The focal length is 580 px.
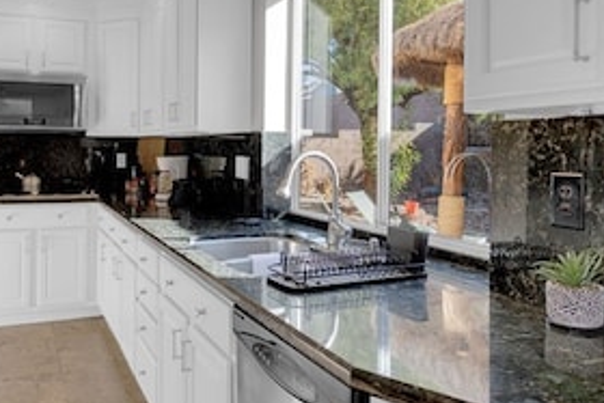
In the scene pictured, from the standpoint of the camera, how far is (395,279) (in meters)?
1.80

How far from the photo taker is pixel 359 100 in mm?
2597

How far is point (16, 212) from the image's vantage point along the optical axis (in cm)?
394

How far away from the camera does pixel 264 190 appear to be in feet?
10.2

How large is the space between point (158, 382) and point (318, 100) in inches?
59.8

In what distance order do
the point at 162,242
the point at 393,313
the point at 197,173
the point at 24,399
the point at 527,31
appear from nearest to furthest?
the point at 527,31
the point at 393,313
the point at 162,242
the point at 24,399
the point at 197,173

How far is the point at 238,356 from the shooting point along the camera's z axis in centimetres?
167

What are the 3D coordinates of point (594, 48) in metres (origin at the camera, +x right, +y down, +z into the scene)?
(0.51, -0.28, 1.08)

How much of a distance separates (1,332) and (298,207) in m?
2.41

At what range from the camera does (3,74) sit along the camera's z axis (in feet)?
13.4

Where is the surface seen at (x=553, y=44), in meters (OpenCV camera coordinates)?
(0.47, -0.30, 1.15)

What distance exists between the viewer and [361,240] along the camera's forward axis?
97.2 inches

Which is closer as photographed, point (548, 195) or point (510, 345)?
point (510, 345)

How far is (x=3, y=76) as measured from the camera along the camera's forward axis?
4.07 metres

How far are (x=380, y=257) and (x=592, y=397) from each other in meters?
0.85

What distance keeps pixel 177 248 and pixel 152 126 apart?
1.88m

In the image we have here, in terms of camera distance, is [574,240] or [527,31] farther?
[574,240]

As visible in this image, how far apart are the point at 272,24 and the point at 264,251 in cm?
128

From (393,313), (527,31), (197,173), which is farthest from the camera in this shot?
(197,173)

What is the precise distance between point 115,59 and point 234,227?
7.39 feet

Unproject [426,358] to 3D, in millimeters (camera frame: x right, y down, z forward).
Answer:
(228, 298, 1187)

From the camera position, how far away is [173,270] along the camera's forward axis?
7.42 feet

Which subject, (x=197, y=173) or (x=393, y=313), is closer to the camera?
(x=393, y=313)
